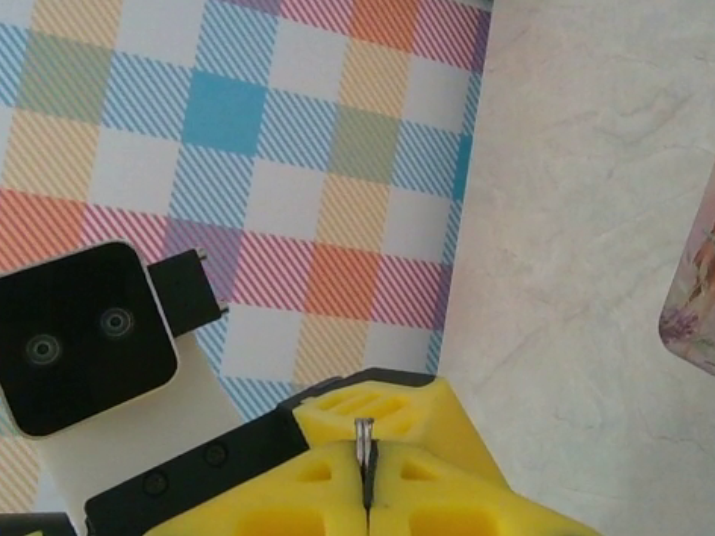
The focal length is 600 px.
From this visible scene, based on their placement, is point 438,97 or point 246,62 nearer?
point 246,62

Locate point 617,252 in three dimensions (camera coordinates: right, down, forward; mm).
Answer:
(202, -13, 462)

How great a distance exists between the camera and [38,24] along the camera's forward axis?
0.63 metres

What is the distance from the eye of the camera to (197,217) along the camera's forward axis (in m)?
0.69

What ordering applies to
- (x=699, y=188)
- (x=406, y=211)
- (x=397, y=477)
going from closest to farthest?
(x=397, y=477)
(x=699, y=188)
(x=406, y=211)

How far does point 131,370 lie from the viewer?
0.16m

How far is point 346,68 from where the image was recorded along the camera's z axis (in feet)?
2.42

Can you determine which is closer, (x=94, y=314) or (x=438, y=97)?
(x=94, y=314)

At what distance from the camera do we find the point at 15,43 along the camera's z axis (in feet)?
2.06

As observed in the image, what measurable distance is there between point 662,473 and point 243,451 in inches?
13.38

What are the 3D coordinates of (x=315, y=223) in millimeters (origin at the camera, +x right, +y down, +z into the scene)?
(-51, -55, 732)

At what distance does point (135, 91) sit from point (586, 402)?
0.56 meters

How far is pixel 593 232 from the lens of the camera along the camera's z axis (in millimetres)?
490

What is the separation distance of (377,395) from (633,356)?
1.171 feet

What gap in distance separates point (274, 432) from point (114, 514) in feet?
0.14

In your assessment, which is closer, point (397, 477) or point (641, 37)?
point (397, 477)

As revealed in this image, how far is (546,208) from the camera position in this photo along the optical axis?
55.8cm

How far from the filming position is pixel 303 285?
72.9cm

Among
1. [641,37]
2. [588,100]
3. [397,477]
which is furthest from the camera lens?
[588,100]

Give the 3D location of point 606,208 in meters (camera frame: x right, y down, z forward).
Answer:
(0.202, -0.049, 0.480)

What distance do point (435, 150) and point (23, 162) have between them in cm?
48.6

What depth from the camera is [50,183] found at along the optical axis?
0.64m

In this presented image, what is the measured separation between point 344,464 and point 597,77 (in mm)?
518
